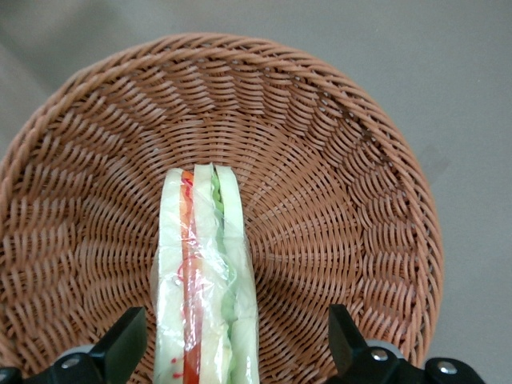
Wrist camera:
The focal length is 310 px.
**Question:** Camera frame question: should the TCP go up or down to point at the sandwich at (207, 280)? Tell me briefly.
**Answer:** Shift up.

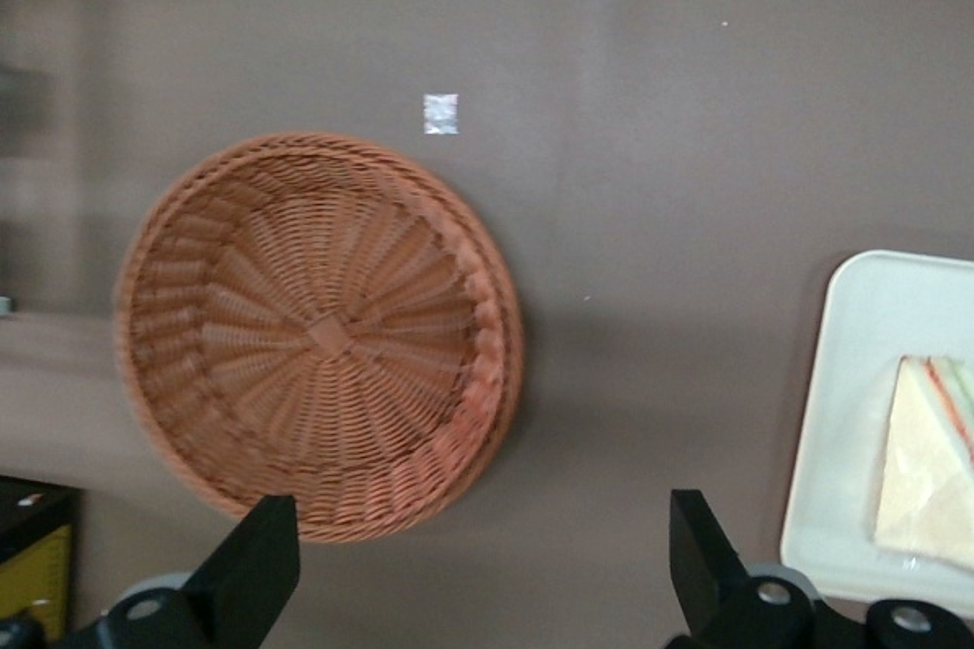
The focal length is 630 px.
**Question:** Camera frame question: should the TCP go up or down to point at the foil scrap? Tell me briefly.
**Answer:** Shift up.

